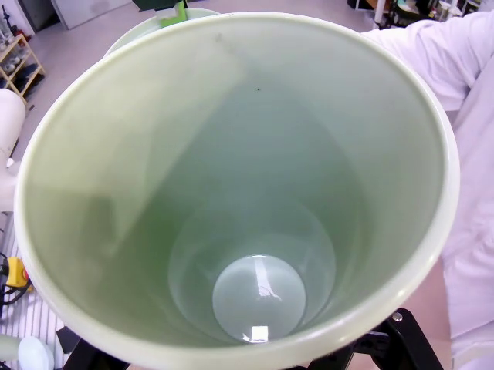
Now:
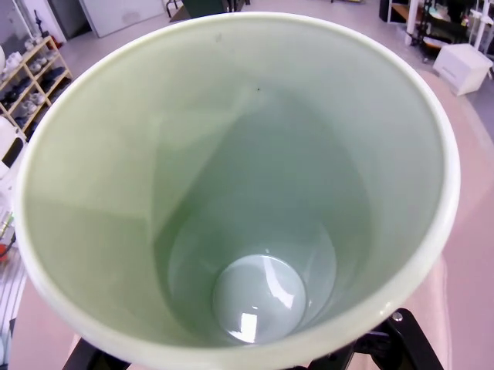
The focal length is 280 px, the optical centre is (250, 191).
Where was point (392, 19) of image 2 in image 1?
[360, 6]
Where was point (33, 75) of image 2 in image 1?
[7, 75]
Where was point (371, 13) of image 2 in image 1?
[340, 1]
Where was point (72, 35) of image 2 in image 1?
[40, 28]
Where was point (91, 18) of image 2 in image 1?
[60, 11]
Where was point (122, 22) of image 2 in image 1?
[91, 12]
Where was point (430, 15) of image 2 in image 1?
[398, 6]
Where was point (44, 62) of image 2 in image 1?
[17, 61]
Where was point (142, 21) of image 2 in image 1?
[111, 11]
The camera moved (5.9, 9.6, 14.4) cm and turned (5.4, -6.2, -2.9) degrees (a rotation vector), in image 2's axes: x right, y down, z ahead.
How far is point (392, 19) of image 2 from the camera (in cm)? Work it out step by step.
Same point in image 1: (360, 6)
Lens distortion: too large to triangulate
Depth ≈ 221.6 cm
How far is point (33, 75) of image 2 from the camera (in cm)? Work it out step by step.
Same point in image 1: (7, 75)
Lens distortion: too large to triangulate
Depth ≈ 200.4 cm
